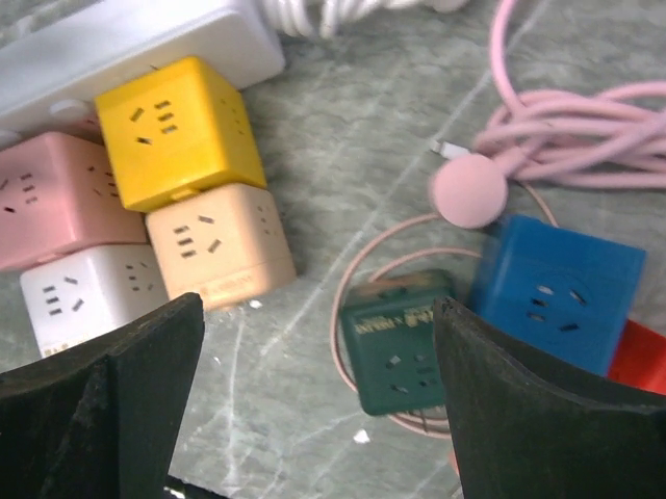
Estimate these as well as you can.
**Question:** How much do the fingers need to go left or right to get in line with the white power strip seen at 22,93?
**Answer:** 0.141 m left

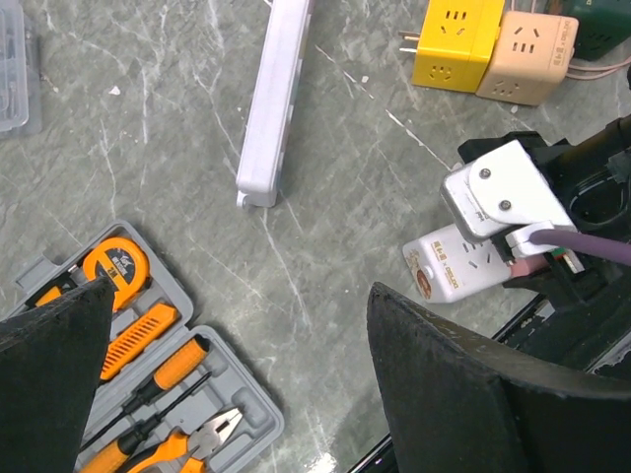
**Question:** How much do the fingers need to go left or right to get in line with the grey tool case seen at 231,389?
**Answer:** 0.018 m left

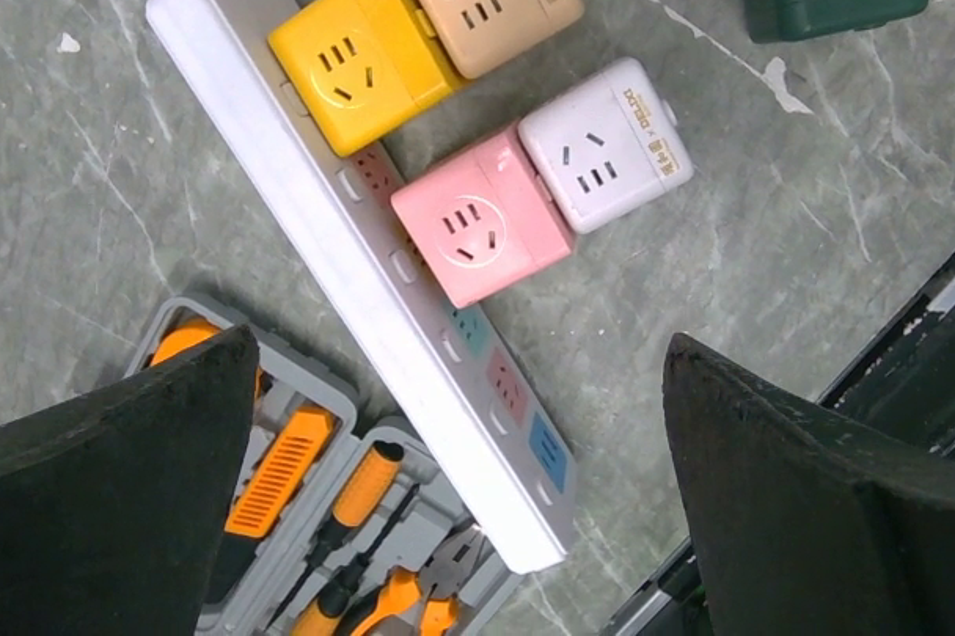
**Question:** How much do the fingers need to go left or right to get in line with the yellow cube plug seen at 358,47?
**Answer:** 0.047 m left

